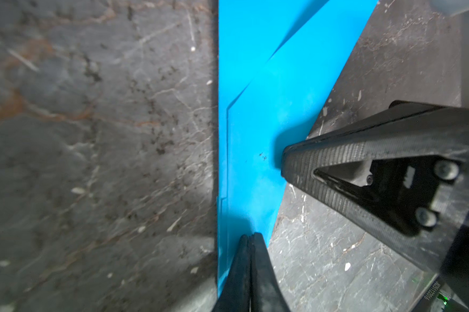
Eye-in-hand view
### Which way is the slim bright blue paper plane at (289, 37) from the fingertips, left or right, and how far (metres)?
0.021 metres right

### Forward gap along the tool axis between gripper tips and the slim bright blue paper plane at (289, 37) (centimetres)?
around 4.3 centimetres

